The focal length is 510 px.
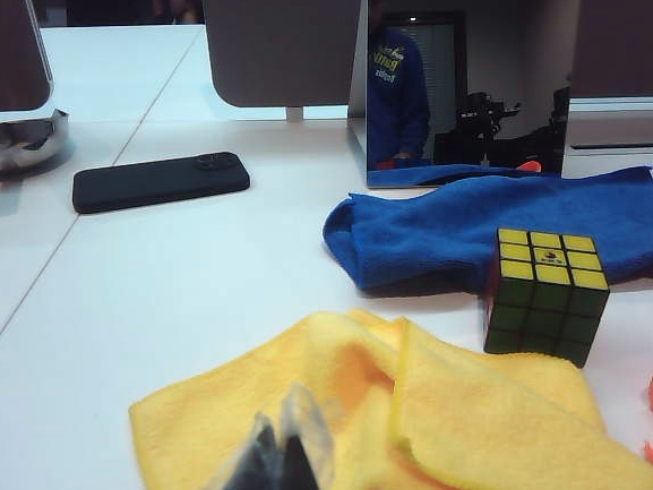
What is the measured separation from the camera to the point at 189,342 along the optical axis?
12.65 inches

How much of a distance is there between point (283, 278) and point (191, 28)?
1.03m

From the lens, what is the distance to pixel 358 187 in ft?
1.67

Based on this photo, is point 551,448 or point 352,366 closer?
point 551,448

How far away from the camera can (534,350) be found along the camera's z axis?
0.30 meters

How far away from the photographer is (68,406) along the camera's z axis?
279 millimetres

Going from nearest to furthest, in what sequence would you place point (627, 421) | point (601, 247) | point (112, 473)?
point (112, 473), point (627, 421), point (601, 247)

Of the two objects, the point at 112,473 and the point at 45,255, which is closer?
the point at 112,473

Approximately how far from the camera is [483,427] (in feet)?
0.71

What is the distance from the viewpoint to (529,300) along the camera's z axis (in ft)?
0.94

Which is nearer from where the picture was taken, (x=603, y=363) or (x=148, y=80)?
(x=603, y=363)

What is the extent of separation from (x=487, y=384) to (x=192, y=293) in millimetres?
213

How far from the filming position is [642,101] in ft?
2.40

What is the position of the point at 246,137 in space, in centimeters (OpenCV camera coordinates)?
(-9.8, -13.1, 62.6)

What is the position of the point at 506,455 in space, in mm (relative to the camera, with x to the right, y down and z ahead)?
(71, 84, 205)

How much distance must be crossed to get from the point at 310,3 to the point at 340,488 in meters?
0.53

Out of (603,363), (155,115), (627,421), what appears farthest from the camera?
(155,115)

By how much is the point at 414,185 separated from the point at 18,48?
18.90 inches

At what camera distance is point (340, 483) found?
0.22 meters

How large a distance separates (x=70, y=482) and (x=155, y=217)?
0.836 ft

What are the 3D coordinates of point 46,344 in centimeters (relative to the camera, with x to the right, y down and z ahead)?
(-17.2, 6.1, 31.9)

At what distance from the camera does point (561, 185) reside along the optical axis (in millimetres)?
486

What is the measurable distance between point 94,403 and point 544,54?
0.47m
